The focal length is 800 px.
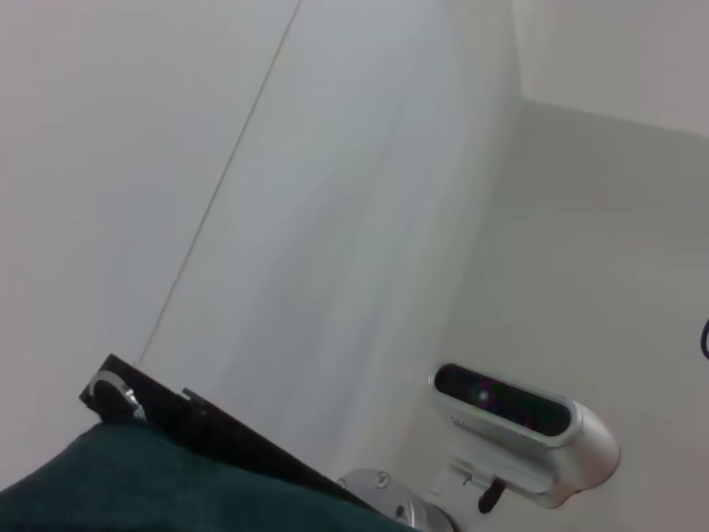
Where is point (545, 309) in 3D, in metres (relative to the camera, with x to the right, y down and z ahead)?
(0.386, 0.089, 1.626)

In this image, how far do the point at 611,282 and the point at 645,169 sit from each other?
25.1 centimetres

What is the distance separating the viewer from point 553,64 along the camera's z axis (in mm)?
1733

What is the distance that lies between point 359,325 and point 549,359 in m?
0.574

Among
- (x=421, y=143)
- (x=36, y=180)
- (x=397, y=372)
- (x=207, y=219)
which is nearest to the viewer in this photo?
(x=36, y=180)

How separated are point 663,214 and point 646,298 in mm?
179

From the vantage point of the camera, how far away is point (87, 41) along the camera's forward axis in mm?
545

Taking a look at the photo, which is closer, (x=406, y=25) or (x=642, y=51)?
(x=406, y=25)

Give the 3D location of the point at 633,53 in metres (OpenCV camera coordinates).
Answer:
(0.583, -0.447, 1.699)

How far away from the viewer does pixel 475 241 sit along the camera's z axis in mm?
1659

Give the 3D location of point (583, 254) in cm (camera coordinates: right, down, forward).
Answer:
(46.6, -2.3, 164.3)

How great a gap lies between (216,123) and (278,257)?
0.212m

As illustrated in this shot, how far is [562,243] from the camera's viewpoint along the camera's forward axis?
65.31 inches

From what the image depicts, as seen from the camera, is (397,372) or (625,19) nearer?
(397,372)

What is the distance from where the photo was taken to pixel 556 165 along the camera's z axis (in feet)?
5.591

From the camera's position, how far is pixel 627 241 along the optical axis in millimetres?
1634

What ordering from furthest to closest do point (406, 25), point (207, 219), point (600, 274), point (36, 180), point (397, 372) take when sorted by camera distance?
point (600, 274) > point (397, 372) > point (406, 25) > point (207, 219) > point (36, 180)

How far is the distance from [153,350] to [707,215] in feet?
4.173

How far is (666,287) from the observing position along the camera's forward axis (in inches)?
62.71

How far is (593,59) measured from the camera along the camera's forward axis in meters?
1.716

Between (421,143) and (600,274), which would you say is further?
(600,274)

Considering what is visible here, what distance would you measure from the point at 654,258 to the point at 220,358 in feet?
3.551

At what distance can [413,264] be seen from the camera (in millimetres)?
1331
